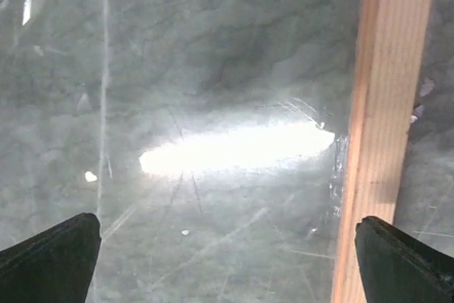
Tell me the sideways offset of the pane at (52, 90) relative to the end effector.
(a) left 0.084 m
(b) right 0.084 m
a
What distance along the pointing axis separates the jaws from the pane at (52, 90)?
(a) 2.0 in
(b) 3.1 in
b
